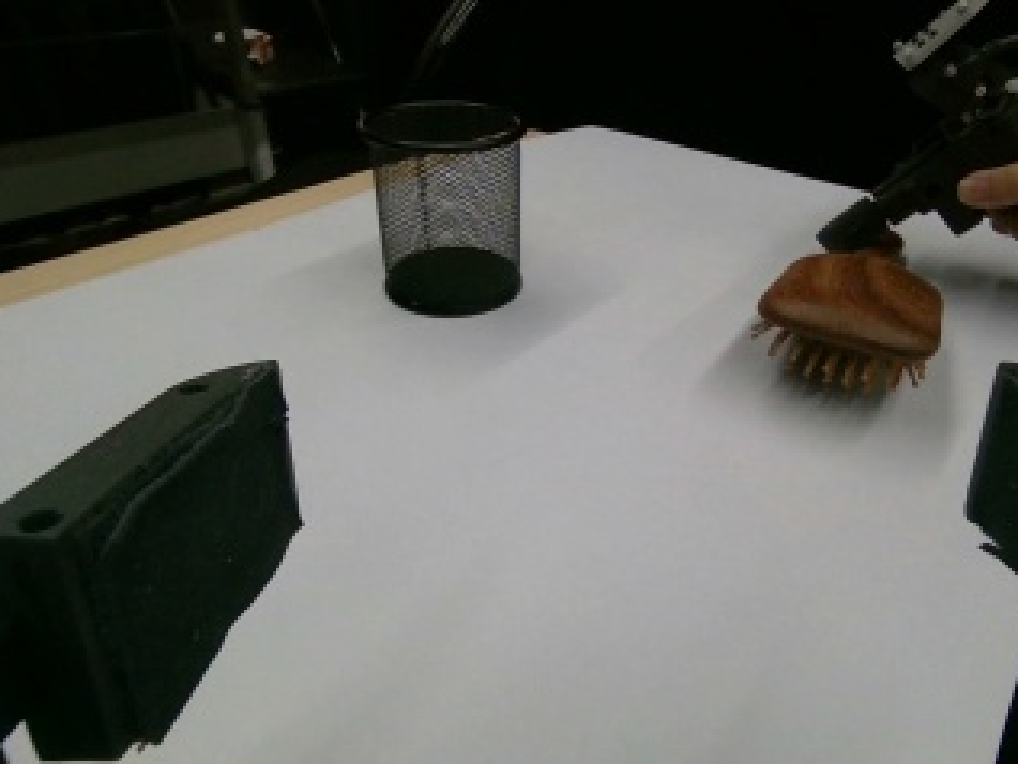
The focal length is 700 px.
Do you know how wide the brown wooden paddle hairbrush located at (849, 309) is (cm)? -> I'd put it at 8.7 centimetres.
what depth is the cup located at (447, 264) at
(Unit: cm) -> 38.1 centimetres or so.
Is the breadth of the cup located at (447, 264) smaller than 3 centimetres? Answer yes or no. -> No.
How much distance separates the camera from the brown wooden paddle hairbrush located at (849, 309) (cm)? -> About 33.2 centimetres.
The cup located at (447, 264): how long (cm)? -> It measures roughly 12.5 centimetres.
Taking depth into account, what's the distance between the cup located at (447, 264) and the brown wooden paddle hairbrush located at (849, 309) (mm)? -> approx 209 millimetres
